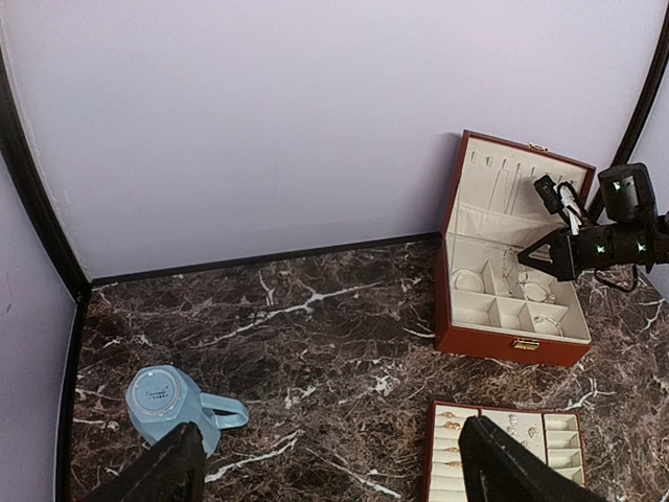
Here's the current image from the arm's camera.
| point <108, 378> z-depth | 0.387 meters |
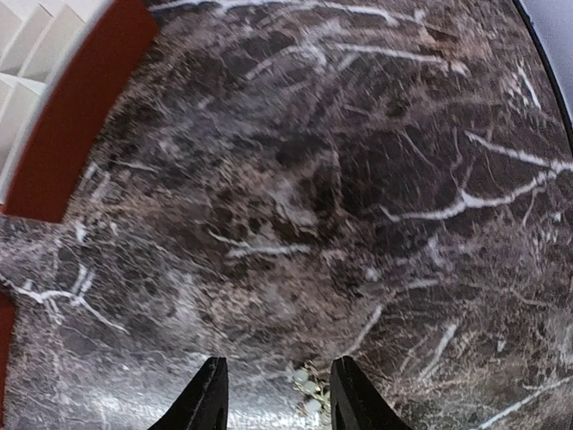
| point <158, 248> z-depth | 0.183 meters |
